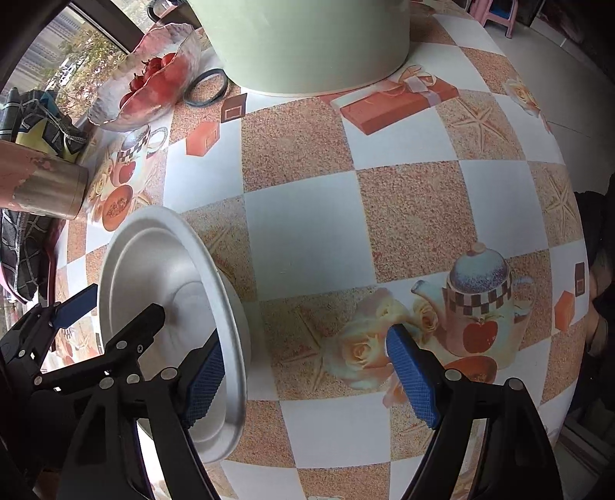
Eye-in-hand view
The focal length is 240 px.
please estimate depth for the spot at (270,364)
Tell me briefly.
I'd say 4.7 inches.
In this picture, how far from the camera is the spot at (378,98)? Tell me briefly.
Estimated at 4.6 inches.
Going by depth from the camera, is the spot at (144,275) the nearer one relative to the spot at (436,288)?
No.
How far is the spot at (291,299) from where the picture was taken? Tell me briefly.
Somewhere near 4.7 inches.
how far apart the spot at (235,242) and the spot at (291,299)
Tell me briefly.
Approximately 1.7 inches.
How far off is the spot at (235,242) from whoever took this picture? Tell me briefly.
It's 5.0 inches away.
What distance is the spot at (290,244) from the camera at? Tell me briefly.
4.8 inches, roughly.
